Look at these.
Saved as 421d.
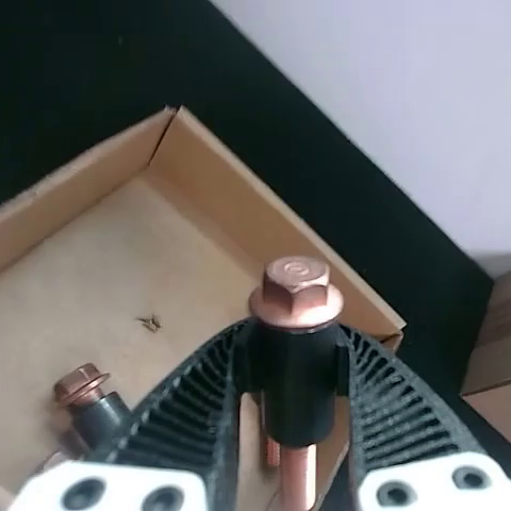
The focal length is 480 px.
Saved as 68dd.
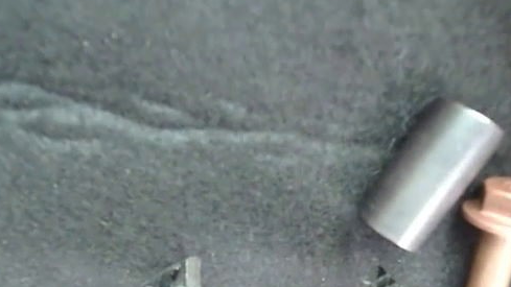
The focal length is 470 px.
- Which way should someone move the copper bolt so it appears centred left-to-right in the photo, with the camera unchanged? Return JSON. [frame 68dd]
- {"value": "left"}
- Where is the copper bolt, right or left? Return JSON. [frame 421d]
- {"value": "left"}
